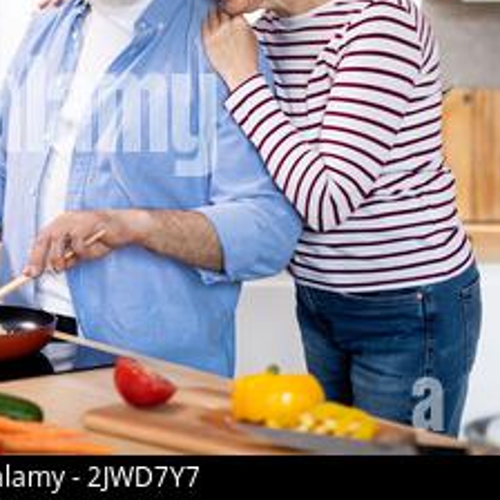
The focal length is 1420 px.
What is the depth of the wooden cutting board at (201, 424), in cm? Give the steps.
Opposite edges: (83, 419), (294, 452)
True span: about 22.8 cm
Span in the image = sqrt((294 - 83)^2 + (452 - 419)^2) = 214 px
Distance from the camera = focal length * true span / span in the image = 1420 * 22.8 / 214 = 151.3 cm
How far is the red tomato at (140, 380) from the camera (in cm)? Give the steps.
Opposite edges: (114, 364), (171, 398)
True span: about 7.4 cm
Span in the image = sqrt((171 - 114)^2 + (398 - 364)^2) = 66 px
Distance from the camera = focal length * true span / span in the image = 1420 * 7.4 / 66 = 159.2 cm
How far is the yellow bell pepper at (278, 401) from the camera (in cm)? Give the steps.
Opposite edges: (230, 393), (324, 401)
True span: about 9.5 cm
Span in the image = sqrt((324 - 230)^2 + (401 - 393)^2) = 94 px
Distance from the camera = focal length * true span / span in the image = 1420 * 9.5 / 94 = 143.5 cm
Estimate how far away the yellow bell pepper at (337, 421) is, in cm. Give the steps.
Opposite edges: (299, 416), (379, 429)
True span: about 8.0 cm
Span in the image = sqrt((379 - 299)^2 + (429 - 416)^2) = 81 px
Distance from the camera = focal length * true span / span in the image = 1420 * 8.0 / 81 = 140.2 cm
